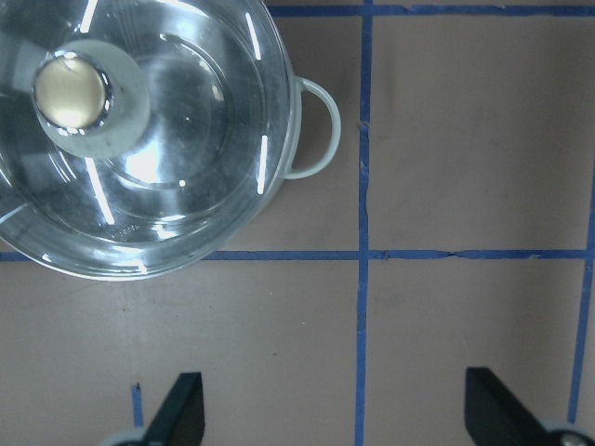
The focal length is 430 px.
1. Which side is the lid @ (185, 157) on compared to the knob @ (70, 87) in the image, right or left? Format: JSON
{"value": "right"}
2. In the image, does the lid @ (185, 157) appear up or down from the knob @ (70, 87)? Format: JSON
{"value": "down"}
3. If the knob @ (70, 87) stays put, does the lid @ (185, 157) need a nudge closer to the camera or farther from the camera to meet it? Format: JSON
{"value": "closer"}
